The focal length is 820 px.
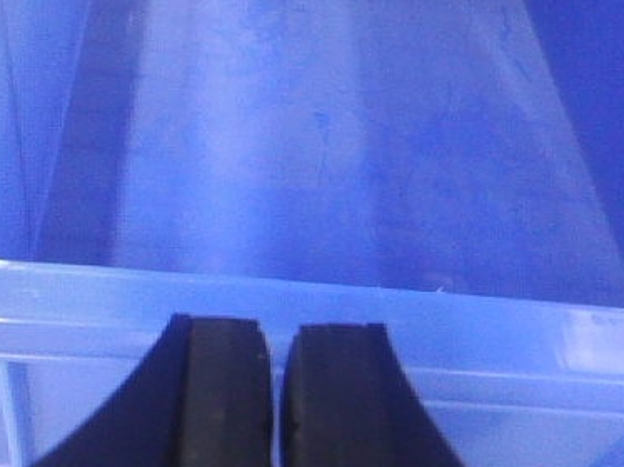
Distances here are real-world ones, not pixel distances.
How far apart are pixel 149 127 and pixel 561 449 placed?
28.0 cm

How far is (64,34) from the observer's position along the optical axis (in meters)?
0.419

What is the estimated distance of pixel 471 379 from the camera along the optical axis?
19.9 cm

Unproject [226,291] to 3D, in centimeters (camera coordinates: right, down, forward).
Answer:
(-2.0, 1.4, 19.6)

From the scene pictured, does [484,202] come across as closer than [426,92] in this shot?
Yes

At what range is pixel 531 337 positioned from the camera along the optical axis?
20.7 centimetres

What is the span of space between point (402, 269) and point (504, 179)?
0.101 metres

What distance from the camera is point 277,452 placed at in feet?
0.318

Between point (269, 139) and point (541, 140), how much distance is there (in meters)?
0.172

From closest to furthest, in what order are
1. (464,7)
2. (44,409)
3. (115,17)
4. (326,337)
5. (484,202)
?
1. (326,337)
2. (44,409)
3. (484,202)
4. (115,17)
5. (464,7)

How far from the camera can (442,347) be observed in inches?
7.86

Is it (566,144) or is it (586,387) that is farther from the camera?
(566,144)

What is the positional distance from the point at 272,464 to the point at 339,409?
0.010 metres

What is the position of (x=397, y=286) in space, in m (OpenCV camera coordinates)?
(0.043, 0.026, 0.422)

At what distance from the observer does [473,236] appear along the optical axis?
0.456 m

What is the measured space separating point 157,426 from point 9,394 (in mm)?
137

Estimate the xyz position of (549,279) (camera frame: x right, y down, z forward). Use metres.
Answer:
(0.124, 0.024, 0.448)

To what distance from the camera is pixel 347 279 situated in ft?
1.370

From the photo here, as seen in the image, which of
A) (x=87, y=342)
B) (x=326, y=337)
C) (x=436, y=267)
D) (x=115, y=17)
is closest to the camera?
(x=326, y=337)

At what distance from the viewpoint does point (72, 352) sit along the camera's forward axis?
188 mm

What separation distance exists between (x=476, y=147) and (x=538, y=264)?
8.8 cm

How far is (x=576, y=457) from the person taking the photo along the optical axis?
27.7 cm
